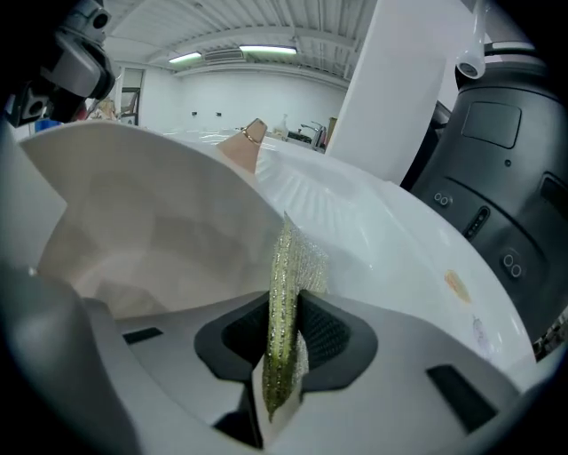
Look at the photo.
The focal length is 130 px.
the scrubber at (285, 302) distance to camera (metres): 0.09
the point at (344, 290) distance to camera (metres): 0.14
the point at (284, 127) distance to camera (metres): 0.79
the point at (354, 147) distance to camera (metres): 0.31
